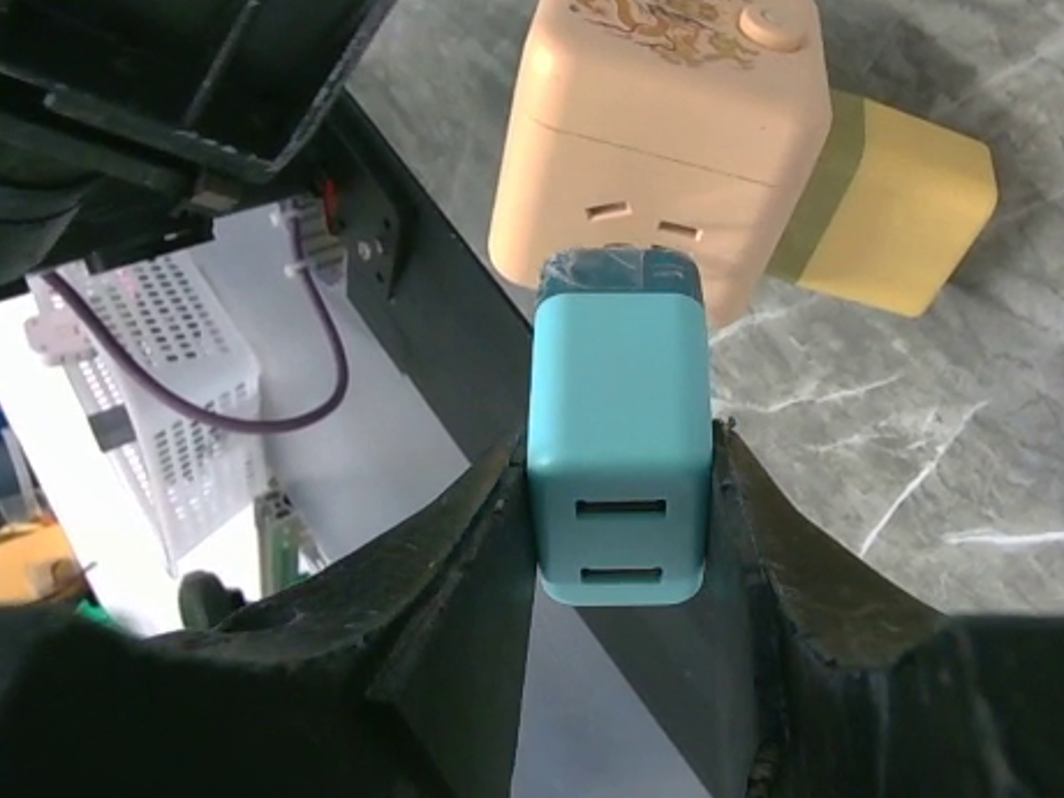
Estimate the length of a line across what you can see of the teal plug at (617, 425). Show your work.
True size ≈ 2.5 cm
Endpoints: (528, 425), (708, 425)
Size in the image = 708 - 528 = 180 px
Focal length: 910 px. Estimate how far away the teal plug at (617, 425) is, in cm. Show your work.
Depth = focal length · true size / size in the image = 910 · 2.5 / 180 = 12.6 cm
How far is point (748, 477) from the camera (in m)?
0.119
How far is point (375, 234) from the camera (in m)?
0.459
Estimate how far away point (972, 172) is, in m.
0.194
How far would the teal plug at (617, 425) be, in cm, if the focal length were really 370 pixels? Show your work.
Depth = focal length · true size / size in the image = 370 · 2.5 / 180 = 5.1 cm
